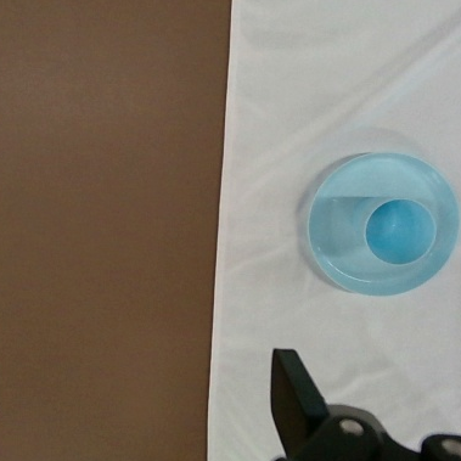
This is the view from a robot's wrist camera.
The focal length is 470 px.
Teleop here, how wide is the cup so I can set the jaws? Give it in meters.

Best guess: 0.186 metres.

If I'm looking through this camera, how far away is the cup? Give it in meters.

0.590 metres, roughly.

